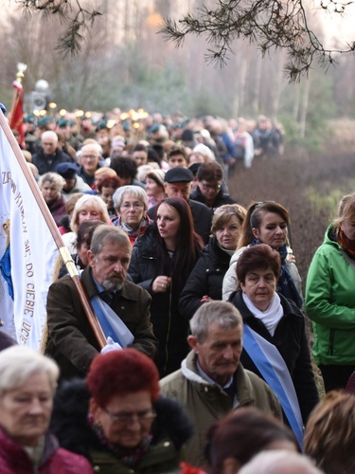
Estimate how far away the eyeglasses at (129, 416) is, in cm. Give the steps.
Edges: (106, 414), (156, 414)
Real size ≈ 21.4 cm
Size in pixels = 156 − 106 = 50 px
Focal length ≈ 2080 px
Distance from the camera = focal length × real size / size in pixels = 2080 × 21.4 / 50 = 890.2 cm
